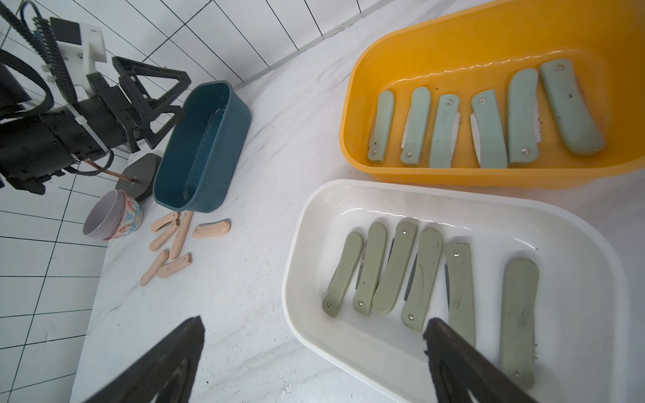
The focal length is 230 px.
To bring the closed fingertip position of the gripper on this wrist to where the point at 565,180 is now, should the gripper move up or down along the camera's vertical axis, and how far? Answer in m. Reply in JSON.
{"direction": "up", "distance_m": 0.066}

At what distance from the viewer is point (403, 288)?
24.5 cm

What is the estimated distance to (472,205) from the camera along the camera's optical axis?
7.62 inches

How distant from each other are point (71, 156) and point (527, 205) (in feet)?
1.495

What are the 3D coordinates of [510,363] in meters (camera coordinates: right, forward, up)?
(0.164, 0.187, -0.126)

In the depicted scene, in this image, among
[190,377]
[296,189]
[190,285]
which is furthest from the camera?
[190,285]

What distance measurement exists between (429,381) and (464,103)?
0.277 m

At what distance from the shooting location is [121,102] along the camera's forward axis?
10.48 inches

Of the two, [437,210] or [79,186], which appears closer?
[437,210]

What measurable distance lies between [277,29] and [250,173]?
264mm

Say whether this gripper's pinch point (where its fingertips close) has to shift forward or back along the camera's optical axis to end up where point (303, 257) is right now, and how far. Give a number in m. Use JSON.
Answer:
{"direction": "forward", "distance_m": 0.171}

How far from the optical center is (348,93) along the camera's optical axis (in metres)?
0.273

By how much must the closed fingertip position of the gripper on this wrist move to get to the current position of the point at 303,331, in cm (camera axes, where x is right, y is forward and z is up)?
(-1.1, 13.7, -7.5)

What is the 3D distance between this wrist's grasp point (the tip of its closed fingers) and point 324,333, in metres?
0.175

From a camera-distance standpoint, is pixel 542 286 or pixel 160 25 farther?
pixel 160 25

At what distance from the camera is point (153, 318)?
18.00 inches

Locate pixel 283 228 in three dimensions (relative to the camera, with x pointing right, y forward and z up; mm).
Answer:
(-46, 352, -39)

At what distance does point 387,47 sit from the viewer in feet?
0.894

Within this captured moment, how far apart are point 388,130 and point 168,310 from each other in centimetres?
50.0

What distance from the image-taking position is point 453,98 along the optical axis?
10.36 inches

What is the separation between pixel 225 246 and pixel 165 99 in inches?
9.18

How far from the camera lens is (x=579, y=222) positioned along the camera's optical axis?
0.149 metres

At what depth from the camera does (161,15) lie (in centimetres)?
40.8

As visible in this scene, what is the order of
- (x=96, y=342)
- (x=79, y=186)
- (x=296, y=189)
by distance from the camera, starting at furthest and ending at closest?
1. (x=79, y=186)
2. (x=96, y=342)
3. (x=296, y=189)

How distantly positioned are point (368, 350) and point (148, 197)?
0.632 meters

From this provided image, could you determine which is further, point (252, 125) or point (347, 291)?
point (252, 125)

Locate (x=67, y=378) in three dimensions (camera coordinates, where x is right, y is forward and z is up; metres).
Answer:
(-0.616, 0.564, -0.416)
